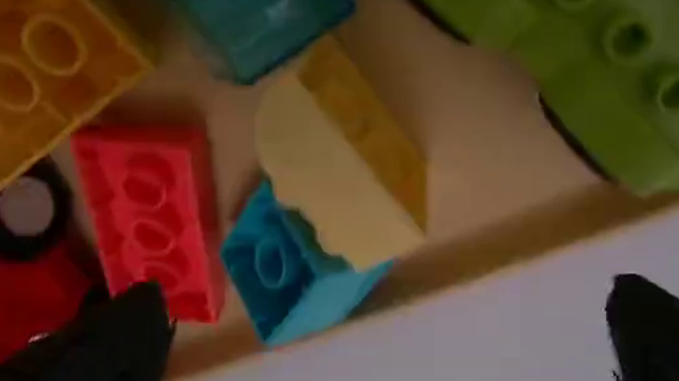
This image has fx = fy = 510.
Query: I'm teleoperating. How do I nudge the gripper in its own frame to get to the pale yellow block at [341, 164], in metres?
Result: 0.010 m left, 0.019 m up and 0.020 m forward.
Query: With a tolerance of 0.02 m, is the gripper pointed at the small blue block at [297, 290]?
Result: No.
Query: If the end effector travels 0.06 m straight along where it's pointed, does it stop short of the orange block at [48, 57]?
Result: No.
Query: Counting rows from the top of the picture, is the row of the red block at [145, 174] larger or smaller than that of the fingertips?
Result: Smaller.
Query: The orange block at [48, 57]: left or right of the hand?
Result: Left.
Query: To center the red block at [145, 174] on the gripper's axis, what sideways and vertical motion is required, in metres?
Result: 0.064 m left and 0.002 m up.
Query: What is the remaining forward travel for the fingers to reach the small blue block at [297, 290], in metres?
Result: 0.030 m.
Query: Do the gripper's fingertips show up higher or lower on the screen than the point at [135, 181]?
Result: Lower.
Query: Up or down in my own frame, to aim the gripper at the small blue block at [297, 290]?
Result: Down.
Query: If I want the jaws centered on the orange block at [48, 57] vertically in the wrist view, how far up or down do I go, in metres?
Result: 0.037 m up.
